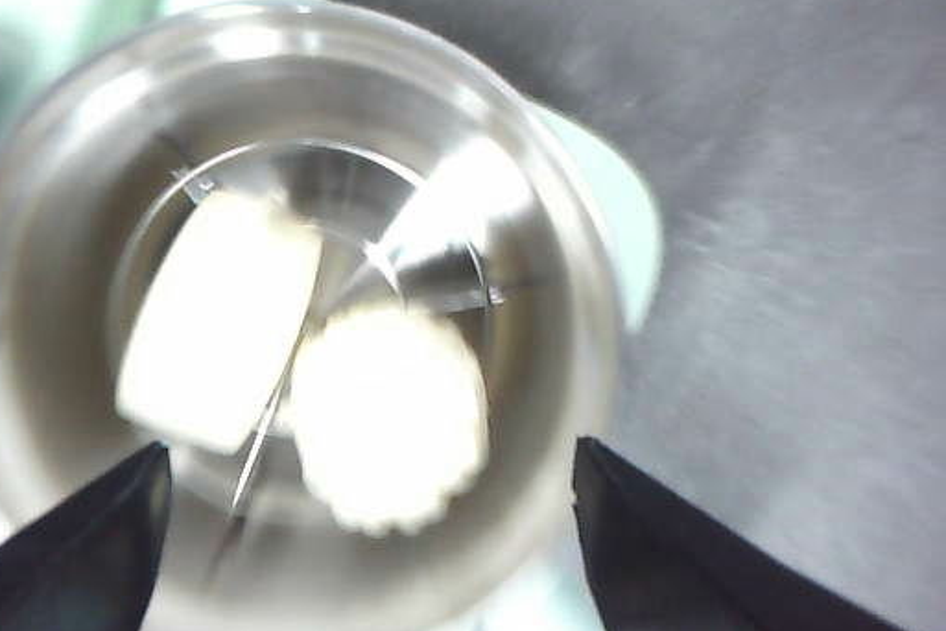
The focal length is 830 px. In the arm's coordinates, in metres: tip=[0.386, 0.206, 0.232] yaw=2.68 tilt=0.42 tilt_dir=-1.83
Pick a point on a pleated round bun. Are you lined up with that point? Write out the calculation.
Pleated round bun: pixel (391, 416)
Where the gripper would land: (400, 403)
Offset right in the picture ~ -0.002 m
Offset up in the picture ~ -0.003 m
Picture right, in the arm's axes = (cos(yaw), sin(yaw)) = (cos(2.68), sin(2.68)) = (-0.895, 0.445)
Picture up, in the arm's axes = (-sin(yaw), cos(yaw)) = (-0.445, -0.895)
Move = offset right * picture right + offset up * picture up = -0.002 * (-0.895, 0.445) + (-0.003) * (-0.445, -0.895) = (0.003, 0.002) m
Goal = tip + move = (0.386, 0.206) + (0.003, 0.002) = (0.389, 0.208) m
Length of the move = sqrt(0.003**2 + 0.002**2) = 0.004 m
Lined up (within 0.02 m)? 0.004 < 0.02, so yes
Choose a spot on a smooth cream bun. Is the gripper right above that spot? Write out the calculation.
Smooth cream bun: pixel (220, 316)
Where the gripper would land: (400, 403)
Offset right in the picture ~ -0.042 m
Offset up in the picture ~ 0.020 m
Picture right, in the arm's axes = (cos(yaw), sin(yaw)) = (cos(2.68), sin(2.68)) = (-0.895, 0.445)
Picture up, in the arm's axes = (-sin(yaw), cos(yaw)) = (-0.445, -0.895)
Move = offset right * picture right + offset up * picture up = -0.042 * (-0.895, 0.445) + 0.020 * (-0.445, -0.895) = (0.029, -0.037) m
Goal = tip + move = (0.386, 0.206) + (0.029, -0.037) = (0.415, 0.169) m
Length of the move = sqrt(0.029**2 + (-0.037)**2) = 0.047 m
Lined up (within 0.02 m)? 0.047 >= 0.02, so no
